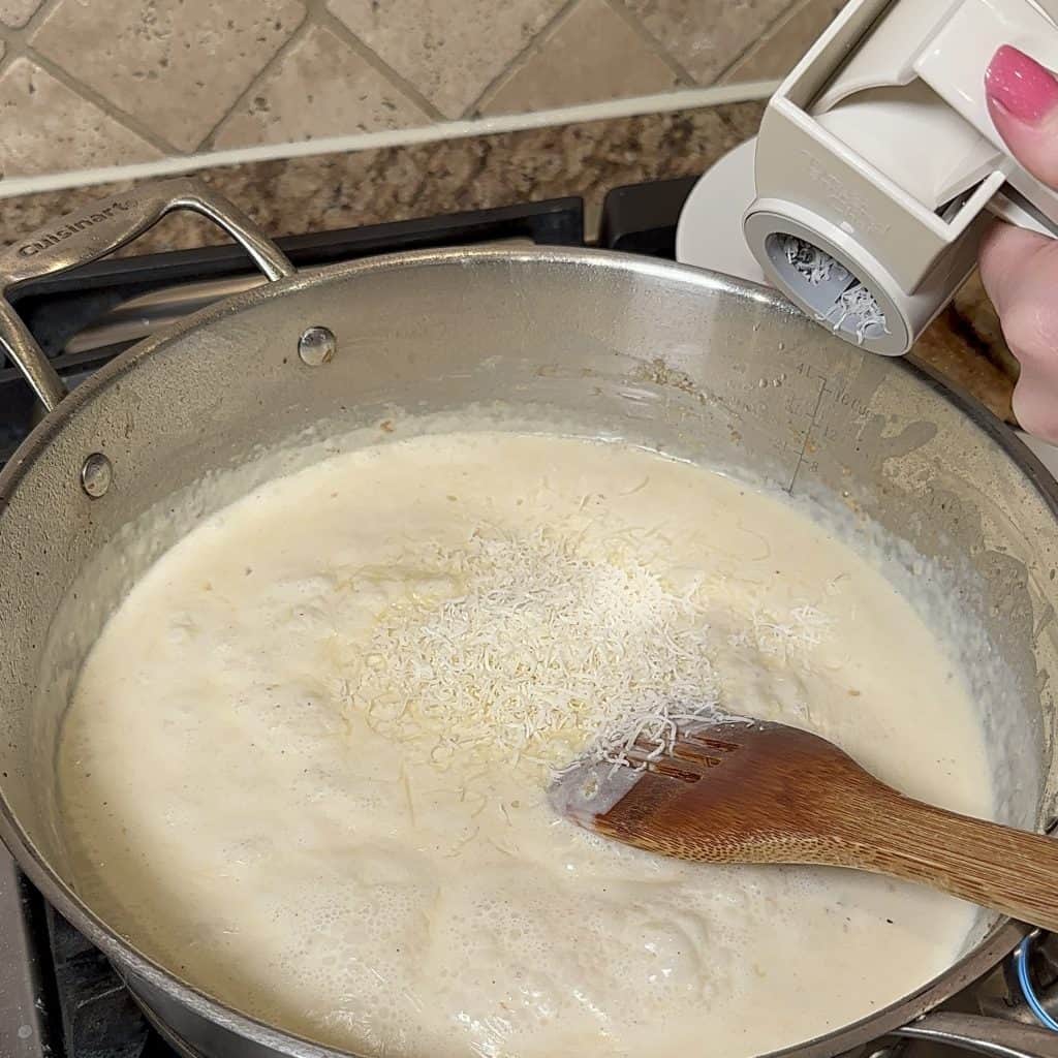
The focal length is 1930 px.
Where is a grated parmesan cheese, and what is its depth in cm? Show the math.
Position in the image: (548, 654)
Edge pixels: (349, 666), (819, 642)
Span in the image = √((819 − 349)² + (666 − 642)²) = 471 px
True span ≈ 13.9 cm
Distance from the camera = focal length × true span ÷ span in the image = 1930 × 13.9 ÷ 471 = 57.0 cm
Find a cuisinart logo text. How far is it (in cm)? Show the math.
Position in the image: (73, 227)
Edge pixels: (18, 254), (134, 199)
Span in the image = √((134 − 18)² + (254 − 199)²) = 128 px
True span ≈ 3.6 cm
Distance from the camera = focal length × true span ÷ span in the image = 1930 × 3.6 ÷ 128 = 54.3 cm
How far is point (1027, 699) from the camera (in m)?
0.560
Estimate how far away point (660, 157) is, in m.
0.682
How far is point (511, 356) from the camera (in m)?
0.637
